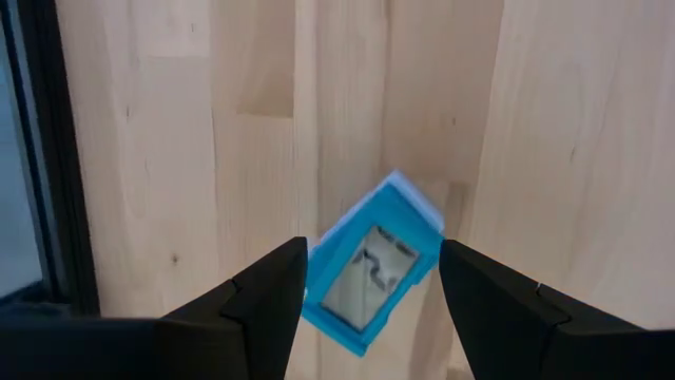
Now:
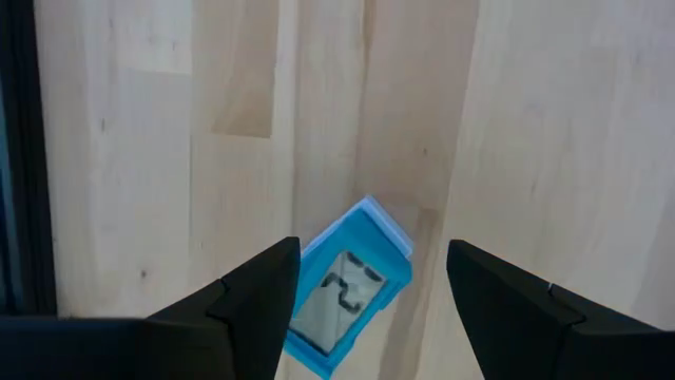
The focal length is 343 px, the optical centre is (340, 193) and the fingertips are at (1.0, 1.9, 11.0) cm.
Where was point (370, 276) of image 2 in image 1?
[402, 250]
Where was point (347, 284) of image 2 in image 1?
[379, 259]
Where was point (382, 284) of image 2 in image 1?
[415, 258]
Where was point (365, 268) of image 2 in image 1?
[397, 243]
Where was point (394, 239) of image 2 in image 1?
[425, 214]
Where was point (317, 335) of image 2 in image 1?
[350, 312]
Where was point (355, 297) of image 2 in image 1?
[388, 272]
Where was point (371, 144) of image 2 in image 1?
[397, 118]
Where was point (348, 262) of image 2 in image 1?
[379, 237]
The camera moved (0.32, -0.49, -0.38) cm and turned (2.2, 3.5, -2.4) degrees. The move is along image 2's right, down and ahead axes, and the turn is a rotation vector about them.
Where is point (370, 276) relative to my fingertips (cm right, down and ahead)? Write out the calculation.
Match in image 1: (402, 250)
Lens distortion: small
Corrected for the turn = (402, 250) rotated by (-2.2, -3.5, 2.4) degrees = (378, 265)
Parallax in y = 265 - 276 = -11 px
Pixels from centre = 265 - 193 = 72 px
Depth = (focal length * move down - pixels from centre * move ahead) / parallax = (343 * (-0.49) - 72 * (-0.38)) / (-11) = (-168.07 - (-27.36)) / (-11) = -140.71 / (-11) = 12.8 cm
Right of the camera = (x - centre x) * depth / focal length = (370 - 340) * 12.8 / 343 = 1.1 cm
Down from the camera = (y - centre y) * depth / focal length = (276 - 193) * 12.8 / 343 = 3.1 cm
From the fingertips = (right, down, depth) - fingertips = (1.1, 3.1, 12.8) - (1.0, 1.9, 11.0) = (0.1, 1.2, 1.8) cm
Between the fingers? maybe
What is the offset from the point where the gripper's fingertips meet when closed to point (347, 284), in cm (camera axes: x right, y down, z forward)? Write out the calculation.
Match in image 1: (379, 259)
Lens distortion: small
Corrected for the turn = (379, 259) rotated by (-2.2, -3.5, 2.4) degrees = (355, 274)
Parallax in y = 274 - 284 = -10 px
Pixels from centre = 274 - 193 = 81 px
Depth = (focal length * move down - pixels from centre * move ahead) / parallax = (343 * (-0.49) - 81 * (-0.38)) / (-10) = (-168.07 - (-30.78)) / (-10) = -137.29 / (-10) = 13.7 cm
Right of the camera = (x - centre x) * depth / focal length = (347 - 340) * 13.7 / 343 = 0.3 cm
Down from the camera = (y - centre y) * depth / focal length = (284 - 193) * 13.7 / 343 = 3.6 cm
From the fingertips = (right, down, depth) - fingertips = (0.3, 3.6, 13.7) - (1.0, 1.9, 11.0) = (-0.7, 1.7, 2.7) cm
Between the fingers? no
